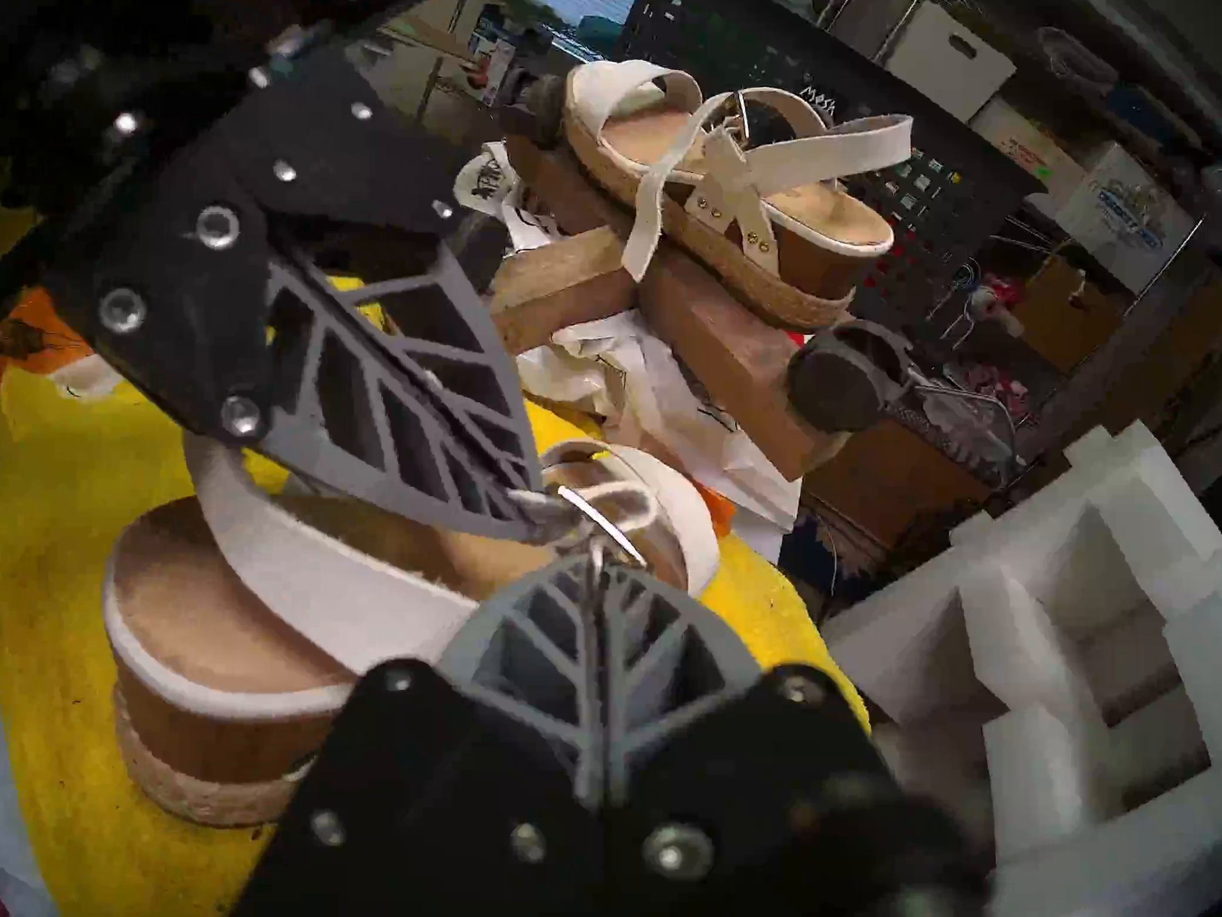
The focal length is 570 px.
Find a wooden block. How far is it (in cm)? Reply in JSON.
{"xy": [574, 280], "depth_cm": 31.6}
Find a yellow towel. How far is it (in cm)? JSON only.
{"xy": [144, 886], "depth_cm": 10.4}
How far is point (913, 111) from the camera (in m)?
0.535
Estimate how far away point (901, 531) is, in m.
1.694
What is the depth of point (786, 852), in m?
0.044
